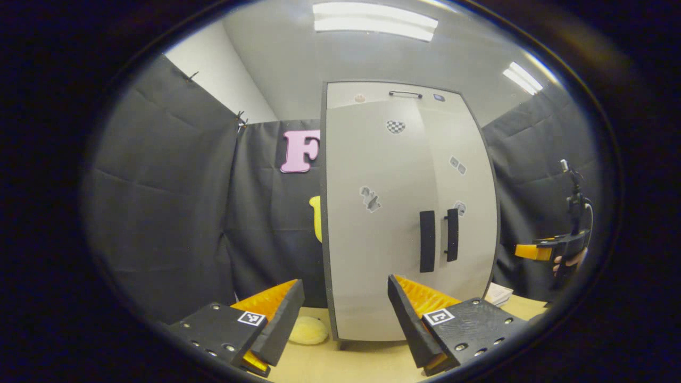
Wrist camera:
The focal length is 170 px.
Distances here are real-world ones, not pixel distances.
What distance is there between the spot at pixel (314, 140) and the spot at pixel (312, 141)? -> Around 1.9 centimeters, point to point.
quick q: the spot at pixel (393, 187) farther from cam than the spot at pixel (312, 141)? Return a boolean. -> False
Let me check the distance from the spot at pixel (231, 184) to the spot at pixel (285, 291). -> Straight line: 99.0 centimeters.
